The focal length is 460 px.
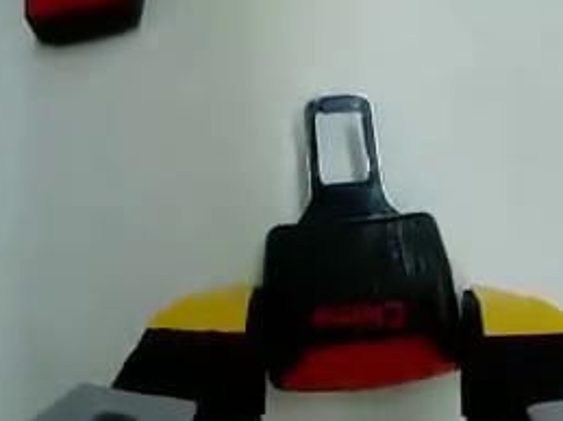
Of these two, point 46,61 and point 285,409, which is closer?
point 285,409

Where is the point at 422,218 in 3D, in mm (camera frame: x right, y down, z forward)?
(39, 3, 125)

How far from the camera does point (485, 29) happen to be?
0.550 feet

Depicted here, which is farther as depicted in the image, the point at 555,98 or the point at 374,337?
the point at 555,98

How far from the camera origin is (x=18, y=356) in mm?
142

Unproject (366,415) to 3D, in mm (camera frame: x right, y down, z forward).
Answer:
(23, 63, 128)

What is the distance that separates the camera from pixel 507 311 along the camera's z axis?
9.3 cm

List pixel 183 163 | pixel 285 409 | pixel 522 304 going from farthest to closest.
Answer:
pixel 183 163, pixel 285 409, pixel 522 304

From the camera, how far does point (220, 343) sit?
9.2 cm

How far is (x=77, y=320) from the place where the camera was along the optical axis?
14.5 cm

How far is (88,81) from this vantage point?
17.5 cm

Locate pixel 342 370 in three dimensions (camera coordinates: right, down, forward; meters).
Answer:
(0.014, 0.041, 0.111)

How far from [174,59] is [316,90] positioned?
2.33 inches

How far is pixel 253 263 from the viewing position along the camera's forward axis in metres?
0.15

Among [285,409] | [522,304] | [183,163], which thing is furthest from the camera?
[183,163]

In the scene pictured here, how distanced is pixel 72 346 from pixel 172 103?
0.10 metres

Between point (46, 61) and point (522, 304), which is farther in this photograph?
point (46, 61)

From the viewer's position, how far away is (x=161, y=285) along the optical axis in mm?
147

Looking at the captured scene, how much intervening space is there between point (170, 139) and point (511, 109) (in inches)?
5.04

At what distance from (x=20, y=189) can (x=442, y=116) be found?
0.539 ft

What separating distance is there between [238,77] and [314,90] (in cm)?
3.0

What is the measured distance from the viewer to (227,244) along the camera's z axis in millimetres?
150

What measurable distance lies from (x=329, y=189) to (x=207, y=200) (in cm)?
4.2
